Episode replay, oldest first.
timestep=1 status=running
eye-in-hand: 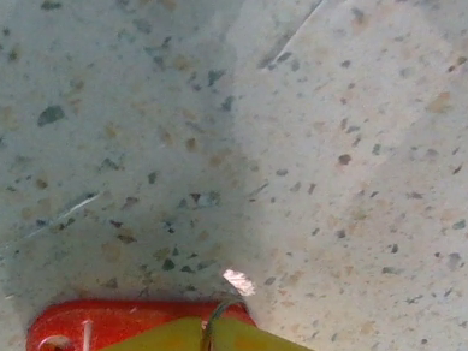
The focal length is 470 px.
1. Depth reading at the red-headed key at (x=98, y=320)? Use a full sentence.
Looking through the camera, the red-headed key at (x=98, y=320) is about 3.6 inches away.
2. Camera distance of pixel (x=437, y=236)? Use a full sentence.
The camera sees pixel (x=437, y=236) at a depth of 4.2 inches.
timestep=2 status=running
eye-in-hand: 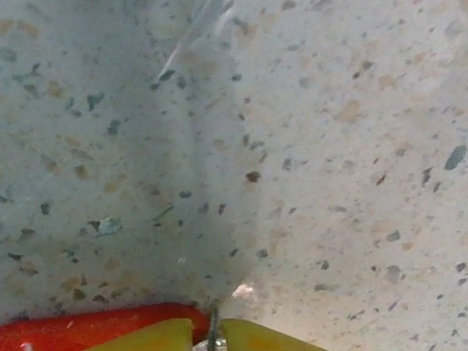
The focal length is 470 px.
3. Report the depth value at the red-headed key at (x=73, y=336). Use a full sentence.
The camera's distance to the red-headed key at (x=73, y=336) comes out to 3.5 inches.
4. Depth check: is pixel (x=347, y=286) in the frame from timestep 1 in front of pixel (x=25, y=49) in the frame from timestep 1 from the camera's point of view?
No.
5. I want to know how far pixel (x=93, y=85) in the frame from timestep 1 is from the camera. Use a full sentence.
Seen from the camera, pixel (x=93, y=85) in the frame from timestep 1 lies at a depth of 2.9 inches.
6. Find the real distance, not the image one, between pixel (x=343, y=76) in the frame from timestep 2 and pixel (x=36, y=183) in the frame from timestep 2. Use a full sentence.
A straight line from pixel (x=343, y=76) in the frame from timestep 2 to pixel (x=36, y=183) in the frame from timestep 2 would be 2.2 inches long.
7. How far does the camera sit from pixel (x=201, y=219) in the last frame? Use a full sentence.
Pixel (x=201, y=219) in the last frame has a depth from the camera of 3.4 inches.
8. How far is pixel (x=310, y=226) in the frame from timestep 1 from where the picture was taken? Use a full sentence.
The z-distance from the camera to pixel (x=310, y=226) in the frame from timestep 1 is 3.8 inches.
